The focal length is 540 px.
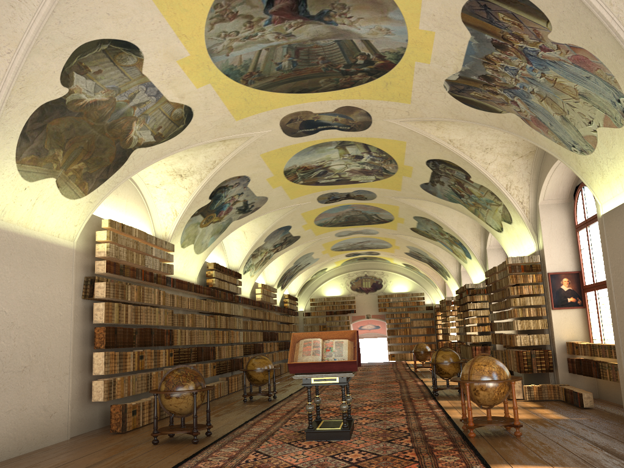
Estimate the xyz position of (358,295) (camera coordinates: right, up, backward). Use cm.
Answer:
(348, -386, -4086)

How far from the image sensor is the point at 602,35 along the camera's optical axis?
7618mm

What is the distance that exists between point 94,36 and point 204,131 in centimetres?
455

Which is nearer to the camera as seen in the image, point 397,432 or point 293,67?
point 397,432

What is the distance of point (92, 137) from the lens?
10765 millimetres

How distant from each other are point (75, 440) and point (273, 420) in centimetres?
419

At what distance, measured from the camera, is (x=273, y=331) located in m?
32.8

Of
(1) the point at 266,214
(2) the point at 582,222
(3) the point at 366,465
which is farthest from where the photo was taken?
(1) the point at 266,214

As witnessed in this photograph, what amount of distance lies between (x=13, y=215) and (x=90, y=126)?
7.18 feet

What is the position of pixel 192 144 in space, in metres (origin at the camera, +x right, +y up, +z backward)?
(-2.97, 2.49, -13.42)

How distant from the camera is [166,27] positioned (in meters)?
9.19

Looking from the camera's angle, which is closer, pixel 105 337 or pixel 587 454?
pixel 587 454

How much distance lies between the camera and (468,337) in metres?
22.9

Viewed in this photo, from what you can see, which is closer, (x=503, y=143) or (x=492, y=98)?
(x=492, y=98)

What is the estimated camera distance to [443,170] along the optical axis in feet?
54.3

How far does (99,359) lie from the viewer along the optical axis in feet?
39.2

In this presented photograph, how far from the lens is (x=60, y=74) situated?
8.96 metres

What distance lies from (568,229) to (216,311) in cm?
1210

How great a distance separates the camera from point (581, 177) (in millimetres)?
10872

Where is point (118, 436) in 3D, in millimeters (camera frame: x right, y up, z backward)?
(-4064, -4029, -11350)

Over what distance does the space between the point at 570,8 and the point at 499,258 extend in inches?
632

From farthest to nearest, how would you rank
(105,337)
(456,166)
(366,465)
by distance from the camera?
1. (456,166)
2. (105,337)
3. (366,465)

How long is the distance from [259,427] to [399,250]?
23871 millimetres
